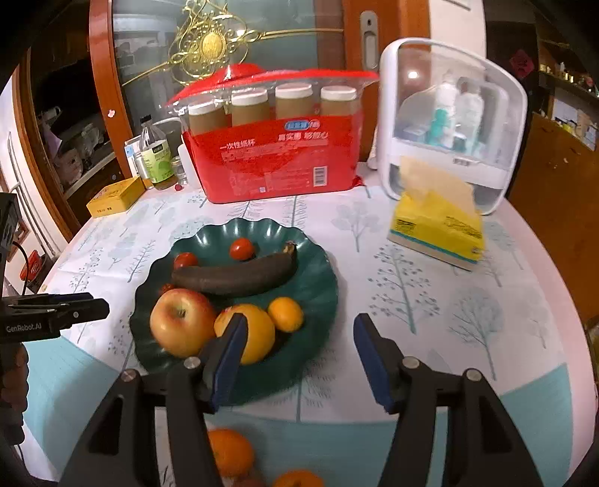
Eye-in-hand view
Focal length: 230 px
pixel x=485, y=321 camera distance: 20 centimetres
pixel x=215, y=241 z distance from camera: 30 centimetres
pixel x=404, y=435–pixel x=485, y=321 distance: 25 centimetres
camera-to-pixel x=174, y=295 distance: 18 centimetres
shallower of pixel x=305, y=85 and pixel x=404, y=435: Pixel x=404, y=435
